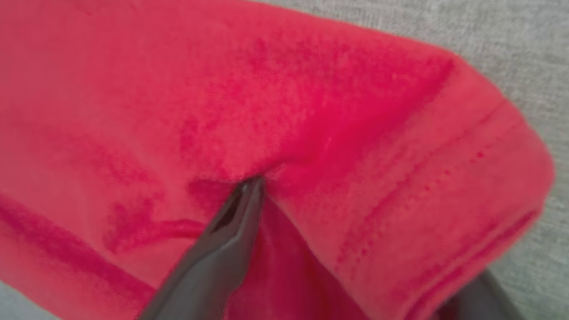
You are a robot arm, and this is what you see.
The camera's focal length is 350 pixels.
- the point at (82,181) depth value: 14.0 cm.
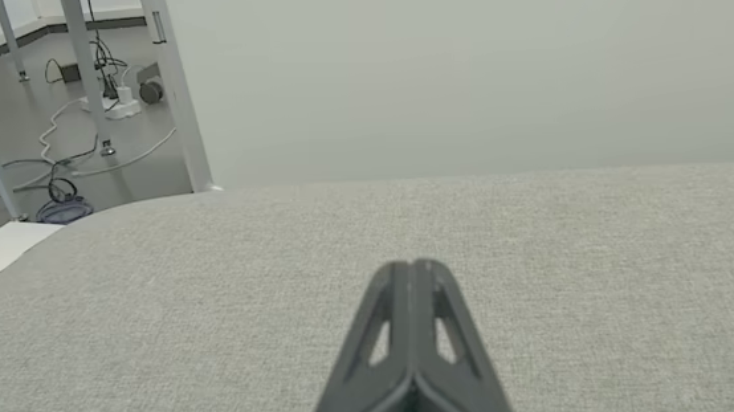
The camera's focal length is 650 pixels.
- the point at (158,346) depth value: 34.9 cm.
